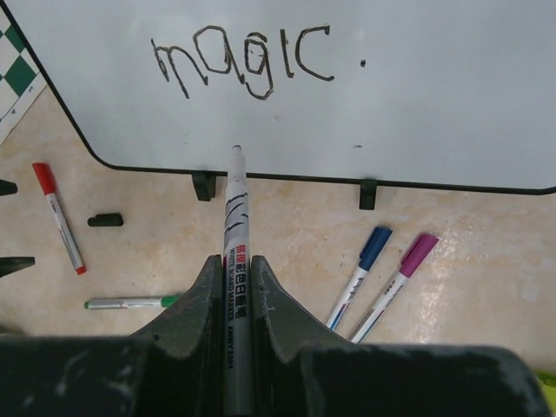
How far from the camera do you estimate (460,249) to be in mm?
332

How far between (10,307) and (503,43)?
1.818ft

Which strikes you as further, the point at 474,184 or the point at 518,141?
the point at 474,184

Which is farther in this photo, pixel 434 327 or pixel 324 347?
pixel 434 327

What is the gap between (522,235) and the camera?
0.321 metres

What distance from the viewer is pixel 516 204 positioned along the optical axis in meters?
0.322

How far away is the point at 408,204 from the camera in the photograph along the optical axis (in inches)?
13.36

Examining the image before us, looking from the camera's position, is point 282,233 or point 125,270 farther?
point 125,270

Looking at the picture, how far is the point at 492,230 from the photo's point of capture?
326 mm

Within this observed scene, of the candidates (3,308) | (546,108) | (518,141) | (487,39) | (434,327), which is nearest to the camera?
(487,39)

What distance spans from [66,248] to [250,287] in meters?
0.377

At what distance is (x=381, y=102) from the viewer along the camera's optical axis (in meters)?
0.264

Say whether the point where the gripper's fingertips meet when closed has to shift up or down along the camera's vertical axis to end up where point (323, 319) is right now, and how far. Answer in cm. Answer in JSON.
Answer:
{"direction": "down", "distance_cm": 8.3}

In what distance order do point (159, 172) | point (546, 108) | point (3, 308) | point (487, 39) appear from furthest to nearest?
point (3, 308) > point (159, 172) > point (546, 108) > point (487, 39)

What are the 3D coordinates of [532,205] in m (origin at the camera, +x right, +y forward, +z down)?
(0.207, 0.319, -0.002)

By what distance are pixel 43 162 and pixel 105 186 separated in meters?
0.091

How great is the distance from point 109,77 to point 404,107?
0.752ft

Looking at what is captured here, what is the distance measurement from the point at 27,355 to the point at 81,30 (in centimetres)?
30.5

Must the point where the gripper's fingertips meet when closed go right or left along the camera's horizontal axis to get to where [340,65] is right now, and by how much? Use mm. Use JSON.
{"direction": "right", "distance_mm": 56}

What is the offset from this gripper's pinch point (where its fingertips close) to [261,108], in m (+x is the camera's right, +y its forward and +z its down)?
(0.002, 0.140, -0.098)

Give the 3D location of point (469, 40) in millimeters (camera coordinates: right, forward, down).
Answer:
(110, 224, -97)

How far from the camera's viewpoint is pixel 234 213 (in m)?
0.149

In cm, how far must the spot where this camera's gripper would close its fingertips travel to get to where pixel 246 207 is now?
2.3

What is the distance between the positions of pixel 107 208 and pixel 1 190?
0.107 m

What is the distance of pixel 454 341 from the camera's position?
334mm

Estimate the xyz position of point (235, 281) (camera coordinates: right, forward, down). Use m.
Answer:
(-0.013, 0.110, 0.021)

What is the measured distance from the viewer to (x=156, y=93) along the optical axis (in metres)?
0.298
